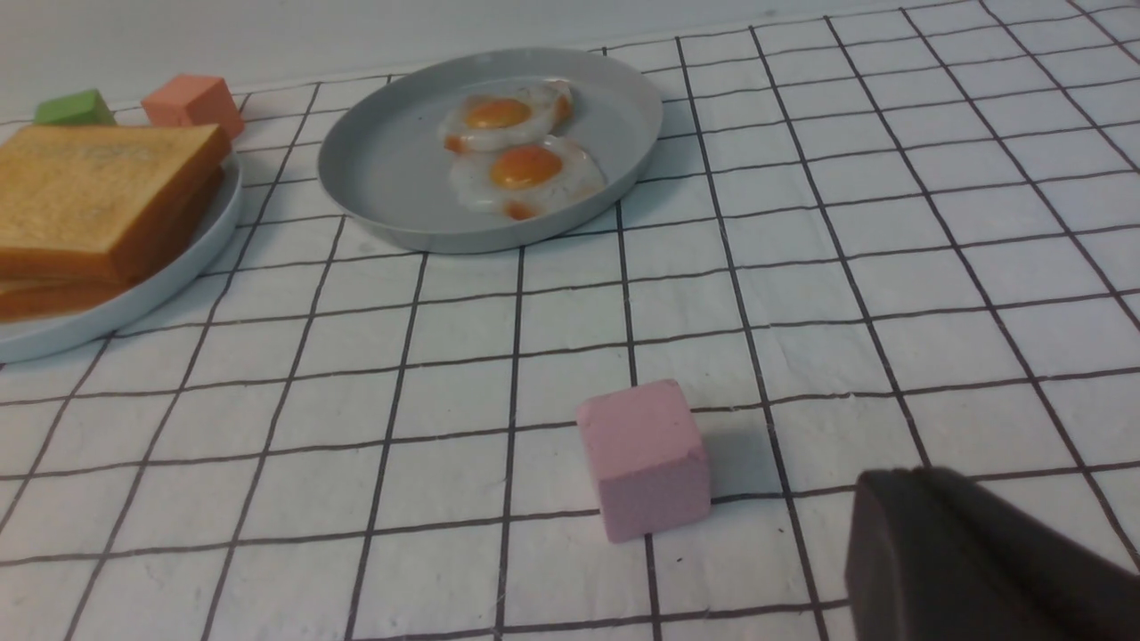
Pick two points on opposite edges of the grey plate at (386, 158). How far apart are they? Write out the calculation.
Physical size ≈ 18.6 cm
Edges: (323, 186), (662, 115)
Size in the image = sqrt((662 - 323)^2 + (186 - 115)^2) = 346 px
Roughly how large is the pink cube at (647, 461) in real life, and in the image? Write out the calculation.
Physical size ≈ 4.7 cm
Edges: (629, 389), (665, 529)
Size in the image = sqrt((665 - 629)^2 + (529 - 389)^2) = 145 px
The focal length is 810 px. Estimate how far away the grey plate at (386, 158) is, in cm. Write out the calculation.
Depth = focal length * physical size / size in the image = 810 * 18.6 / 346 = 43.5 cm
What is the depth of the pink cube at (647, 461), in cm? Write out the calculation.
Depth = focal length * physical size / size in the image = 810 * 4.7 / 145 = 26.3 cm
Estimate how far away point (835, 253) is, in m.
0.362
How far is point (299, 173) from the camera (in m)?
0.471
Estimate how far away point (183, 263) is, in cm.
38.7
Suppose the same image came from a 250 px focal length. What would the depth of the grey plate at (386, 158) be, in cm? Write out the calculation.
Depth = focal length * physical size / size in the image = 250 * 18.6 / 346 = 13.4 cm
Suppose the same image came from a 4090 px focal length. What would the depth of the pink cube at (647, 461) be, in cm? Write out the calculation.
Depth = focal length * physical size / size in the image = 4090 * 4.7 / 145 = 132.6 cm
